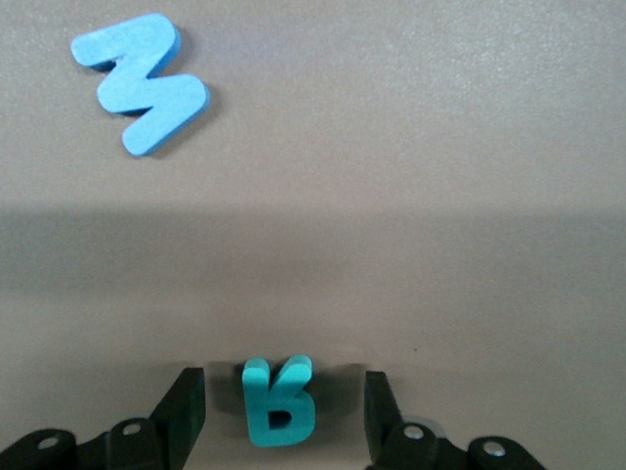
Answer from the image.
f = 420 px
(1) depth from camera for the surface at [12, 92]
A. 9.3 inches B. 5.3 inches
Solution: B
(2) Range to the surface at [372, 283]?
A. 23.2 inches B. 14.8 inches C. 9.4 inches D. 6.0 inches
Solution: D
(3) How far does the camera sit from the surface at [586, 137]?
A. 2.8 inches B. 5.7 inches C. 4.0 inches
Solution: B
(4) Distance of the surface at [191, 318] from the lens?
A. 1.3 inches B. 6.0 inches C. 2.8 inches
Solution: B
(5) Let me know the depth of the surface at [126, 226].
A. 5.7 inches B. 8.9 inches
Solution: A
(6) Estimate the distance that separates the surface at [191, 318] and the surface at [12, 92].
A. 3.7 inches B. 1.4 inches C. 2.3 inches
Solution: A
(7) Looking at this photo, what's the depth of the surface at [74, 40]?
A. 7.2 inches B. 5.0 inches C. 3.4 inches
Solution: B
